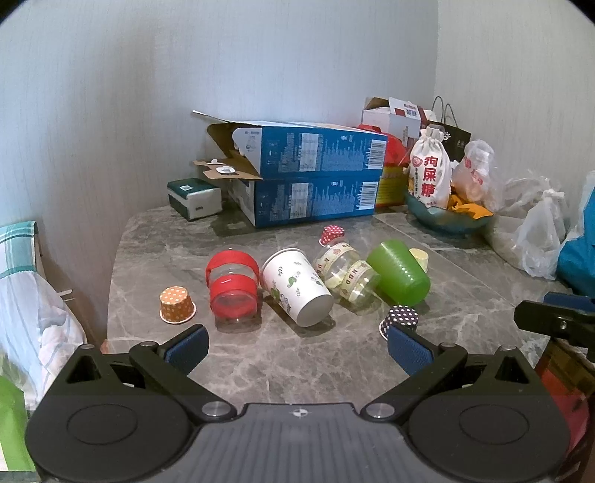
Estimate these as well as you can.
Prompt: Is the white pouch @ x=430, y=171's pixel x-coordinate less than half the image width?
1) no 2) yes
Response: 1) no

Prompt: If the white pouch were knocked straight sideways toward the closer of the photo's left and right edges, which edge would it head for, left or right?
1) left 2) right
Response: 2) right

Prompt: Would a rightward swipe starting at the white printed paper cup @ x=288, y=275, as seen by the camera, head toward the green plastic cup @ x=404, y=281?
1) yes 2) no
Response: 1) yes

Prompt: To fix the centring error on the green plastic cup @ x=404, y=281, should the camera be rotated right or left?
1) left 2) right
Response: 2) right

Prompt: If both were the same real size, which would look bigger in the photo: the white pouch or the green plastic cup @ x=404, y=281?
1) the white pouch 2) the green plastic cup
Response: 2) the green plastic cup

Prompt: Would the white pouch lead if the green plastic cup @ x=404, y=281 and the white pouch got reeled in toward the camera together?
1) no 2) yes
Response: 1) no

